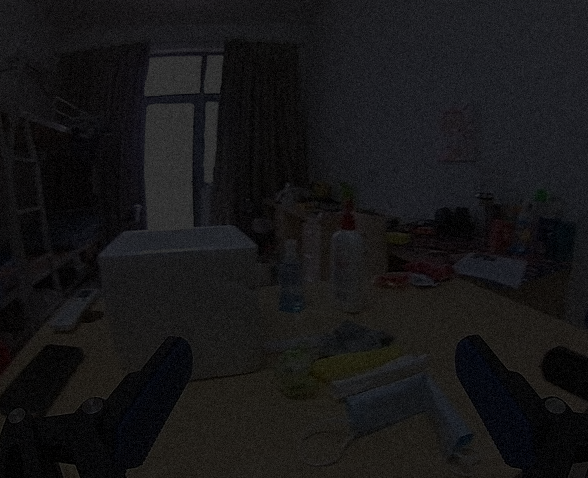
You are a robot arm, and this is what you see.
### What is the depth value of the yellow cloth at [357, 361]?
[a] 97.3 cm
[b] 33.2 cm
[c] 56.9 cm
b

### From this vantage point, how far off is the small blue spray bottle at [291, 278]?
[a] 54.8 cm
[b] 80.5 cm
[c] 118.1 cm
a

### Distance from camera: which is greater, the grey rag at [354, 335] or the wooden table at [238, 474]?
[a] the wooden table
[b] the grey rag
b

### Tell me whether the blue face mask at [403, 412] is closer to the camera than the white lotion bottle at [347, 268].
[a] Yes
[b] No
a

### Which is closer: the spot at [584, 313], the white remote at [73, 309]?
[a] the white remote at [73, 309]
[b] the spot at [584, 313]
a

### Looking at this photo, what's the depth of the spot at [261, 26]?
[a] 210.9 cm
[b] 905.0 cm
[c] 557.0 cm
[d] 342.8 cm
d

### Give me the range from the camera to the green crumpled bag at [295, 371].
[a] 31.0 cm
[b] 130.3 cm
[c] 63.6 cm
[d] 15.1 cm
a

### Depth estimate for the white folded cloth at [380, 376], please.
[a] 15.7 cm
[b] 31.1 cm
b

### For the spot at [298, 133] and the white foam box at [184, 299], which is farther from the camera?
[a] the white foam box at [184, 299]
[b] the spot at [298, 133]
b

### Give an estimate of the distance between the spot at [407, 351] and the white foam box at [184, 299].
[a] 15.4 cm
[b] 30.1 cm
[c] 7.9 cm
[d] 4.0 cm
b

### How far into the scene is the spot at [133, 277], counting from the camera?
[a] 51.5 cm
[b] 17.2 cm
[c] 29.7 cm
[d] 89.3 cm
c

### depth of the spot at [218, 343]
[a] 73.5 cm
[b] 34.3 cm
b

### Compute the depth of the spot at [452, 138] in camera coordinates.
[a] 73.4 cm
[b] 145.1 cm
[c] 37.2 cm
b

